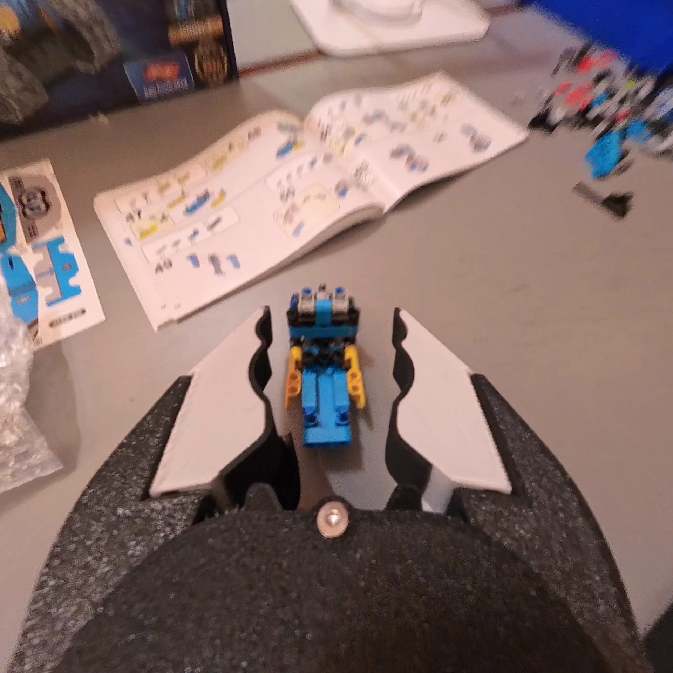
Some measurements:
Input: How far does the camera sit from the spot at pixel column 65, row 106? I need it in centimeters. Number only.
Output: 23.9
Input: how far is it the spot at pixel column 644, row 340 to the spot at pixel column 65, row 106
I need it in centimeters. Number only.
Output: 48.6
Input: Where along the depth axis is the spot at pixel column 555, row 60, counting from the camera? I need it in centimeters. Number only.
Output: 34.0
Input: I'd like the distance from the camera to the spot at pixel column 137, row 447. I need it in centimeters. Number only.
Output: 6.8
Input: Is the spot at pixel column 644, row 340 more distant from the camera than 46 cm?
Output: No.
Input: Depth to the spot at pixel column 33, row 60, please. I need it in centimeters. Number only.
Output: 21.0
Input: How far is the spot at pixel column 287, row 220 from me, looking through this camera? I need it in centimeters. Number only.
Output: 20.5
Input: What's the range from the camera to the spot at pixel column 182, row 236? I need it in centimeters. Number only.
Output: 20.6
